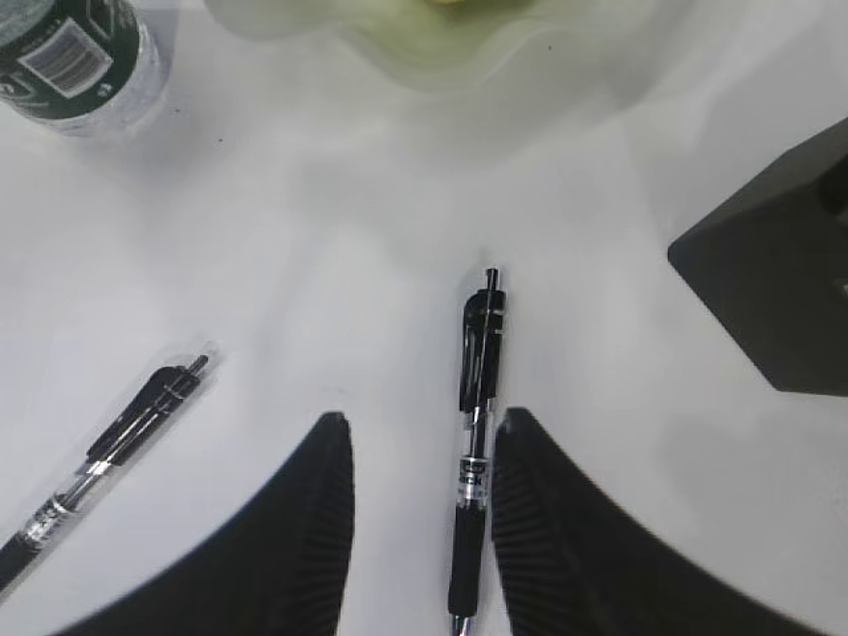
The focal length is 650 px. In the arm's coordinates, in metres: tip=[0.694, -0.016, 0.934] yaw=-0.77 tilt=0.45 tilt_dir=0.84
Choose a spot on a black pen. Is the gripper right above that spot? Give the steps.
Black pen: pixel (484, 308)
Going straight down, the gripper lands at: (420, 363)
Offset right in the picture ≈ 0.026 m
Offset up in the picture ≈ 0.022 m
Picture right, in the arm's axes = (cos(yaw), sin(yaw)) = (cos(-0.77), sin(-0.77)) = (0.718, -0.696)
Picture up, in the arm's axes = (-sin(yaw), cos(yaw)) = (0.696, 0.718)
Move = offset right · picture right + offset up · picture up = 0.026 · (0.718, -0.696) + 0.022 · (0.696, 0.718) = (0.034, -0.002) m
Target = tip + move = (0.694, -0.016) + (0.034, -0.002) = (0.728, -0.018) m
Distance to move = √(0.034² + (-0.002)²) = 0.034 m
Lined up (within 0.02 m)? 0.034 ≥ 0.02, so no
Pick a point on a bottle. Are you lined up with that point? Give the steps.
Bottle: pixel (81, 65)
Going straight down, the gripper lands at: (420, 363)
Offset right in the picture ≈ -0.115 m
Offset up in the picture ≈ 0.106 m
Picture right, in the arm's axes = (cos(yaw), sin(yaw)) = (cos(-0.77), sin(-0.77)) = (0.718, -0.696)
Picture up, in the arm's axes = (-sin(yaw), cos(yaw)) = (0.696, 0.718)
Move = offset right · picture right + offset up · picture up = -0.115 · (0.718, -0.696) + 0.106 · (0.696, 0.718) = (-0.009, 0.156) m
Target = tip + move = (0.694, -0.016) + (-0.009, 0.156) = (0.685, 0.140) m
Distance to move = √((-0.009)² + 0.156²) = 0.156 m
Lined up (within 0.02 m)? 0.156 ≥ 0.02, so no
